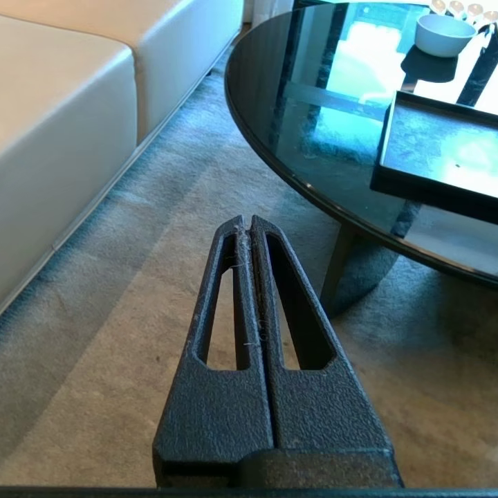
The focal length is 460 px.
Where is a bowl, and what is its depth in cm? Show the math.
Location: (444, 33)
Edges: (416, 29), (467, 42)
Apparent size = √((467 - 416)² + (42 - 29)²) = 53 px
Physical size ≈ 10.2 cm
Distance = focal length · physical size / apparent size = 460 · 10.2 / 53 = 88.5 cm
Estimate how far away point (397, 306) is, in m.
1.031
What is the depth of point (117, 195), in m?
1.260
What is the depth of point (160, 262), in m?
1.097
